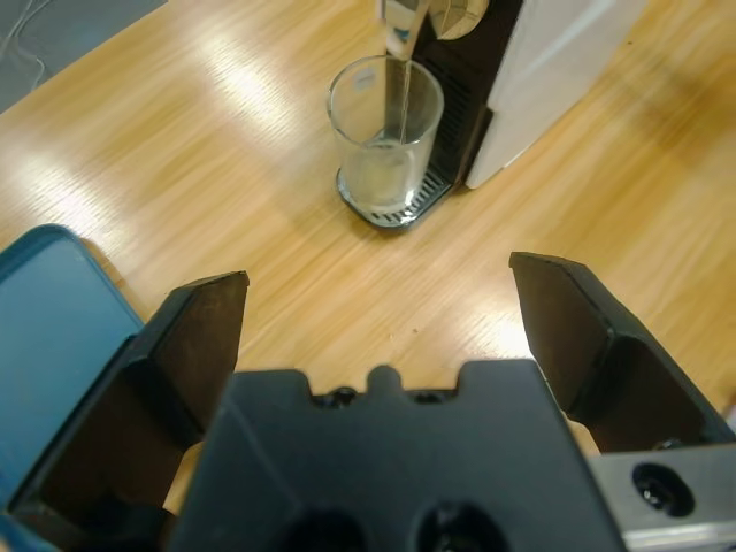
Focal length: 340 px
Please tell me the depth of the spot at pixel x=260, y=70 as seen from the camera. (in cm)
35.6 centimetres.
For this photo, is the spot at pixel x=500, y=97 or the spot at pixel x=116, y=143 closer to the camera?
The spot at pixel x=500, y=97.
What's the length of the vector from the spot at pixel x=260, y=70 to the spot at pixel x=500, y=97 in cm?
27.7 centimetres.
Could you estimate how far the spot at pixel x=213, y=132 is from the camera in cm?
33.6 centimetres.
What's the range from the camera to the spot at pixel x=143, y=497 in cm?
7.1 centimetres.
Is the spot at pixel x=363, y=197 nearer than 20 centimetres to the camera or not? Answer yes or no.
No.
